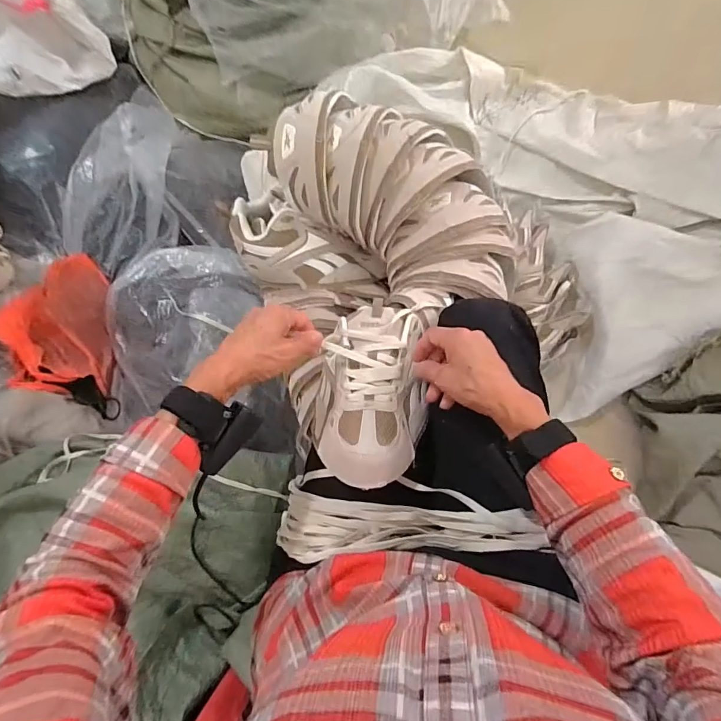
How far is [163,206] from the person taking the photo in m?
0.86

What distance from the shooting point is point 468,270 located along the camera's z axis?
52.9 centimetres

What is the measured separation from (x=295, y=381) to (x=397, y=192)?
28.9 centimetres

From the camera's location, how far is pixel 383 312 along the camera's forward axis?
0.49 metres

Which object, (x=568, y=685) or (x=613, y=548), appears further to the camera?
(x=613, y=548)

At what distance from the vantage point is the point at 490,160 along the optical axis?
850mm

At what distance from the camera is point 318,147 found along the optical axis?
0.52 metres

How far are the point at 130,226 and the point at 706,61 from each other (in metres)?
1.18

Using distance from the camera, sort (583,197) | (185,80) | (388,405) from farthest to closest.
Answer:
(185,80) > (583,197) > (388,405)

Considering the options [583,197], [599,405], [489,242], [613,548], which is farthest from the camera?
[583,197]

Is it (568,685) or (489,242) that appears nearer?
(568,685)

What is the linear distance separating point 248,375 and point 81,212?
2.418 ft

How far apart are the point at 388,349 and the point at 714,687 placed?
36.2cm

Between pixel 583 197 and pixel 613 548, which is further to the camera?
pixel 583 197

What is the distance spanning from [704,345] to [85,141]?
46.95 inches

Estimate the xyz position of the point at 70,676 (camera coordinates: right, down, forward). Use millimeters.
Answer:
(-154, 169, 217)

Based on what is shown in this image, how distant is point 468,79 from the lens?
0.84 m

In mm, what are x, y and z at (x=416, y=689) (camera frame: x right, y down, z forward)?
(29, 168, 201)

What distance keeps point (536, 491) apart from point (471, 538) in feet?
0.35

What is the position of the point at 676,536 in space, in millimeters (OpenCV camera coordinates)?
(579, 326, 730)

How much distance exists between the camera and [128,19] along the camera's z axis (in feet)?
3.15

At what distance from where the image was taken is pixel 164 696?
591 mm

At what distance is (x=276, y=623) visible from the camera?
1.286 feet
